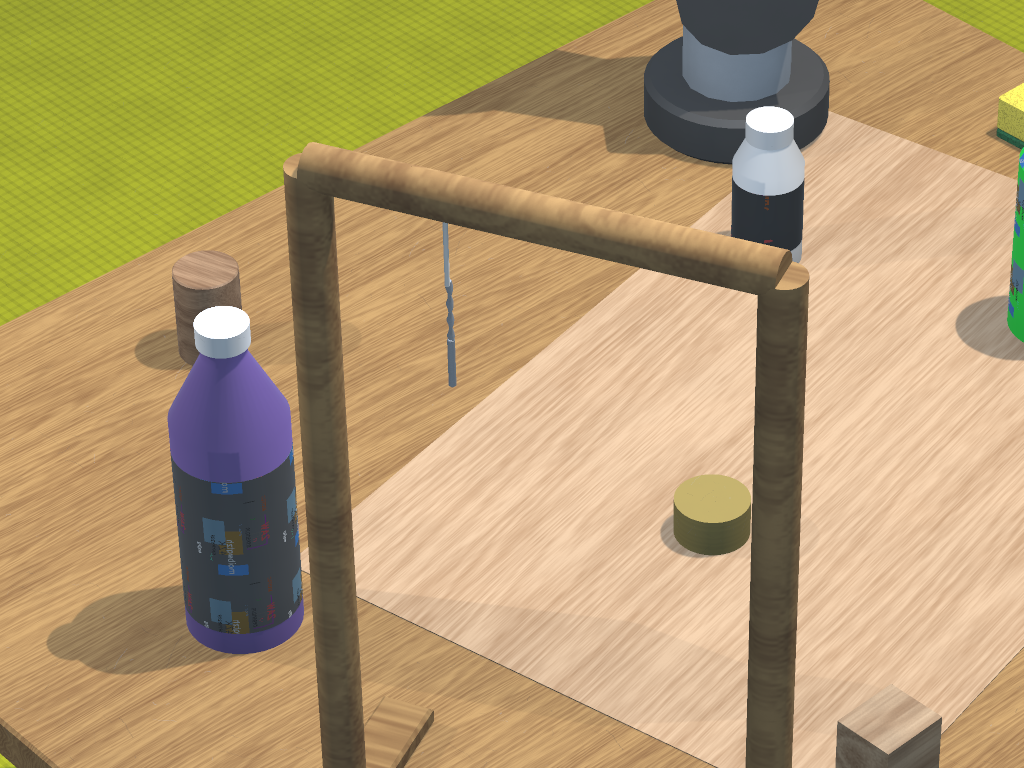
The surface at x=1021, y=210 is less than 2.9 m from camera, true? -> yes
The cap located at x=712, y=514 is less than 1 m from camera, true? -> no
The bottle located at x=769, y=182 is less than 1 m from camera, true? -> no
